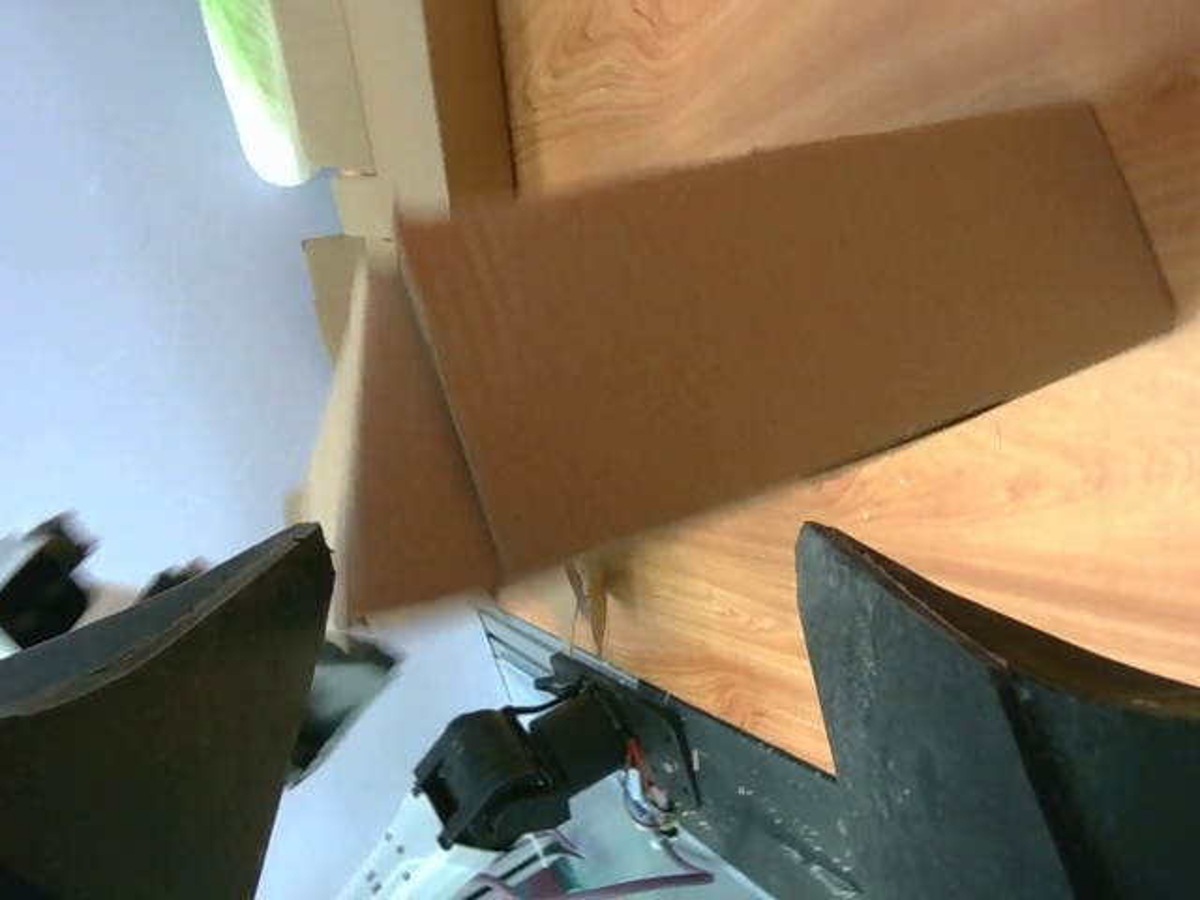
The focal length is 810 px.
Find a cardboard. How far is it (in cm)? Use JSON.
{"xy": [660, 342], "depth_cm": 14.2}
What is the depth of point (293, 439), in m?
0.813
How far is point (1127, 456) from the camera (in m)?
0.218
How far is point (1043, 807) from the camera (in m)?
0.069
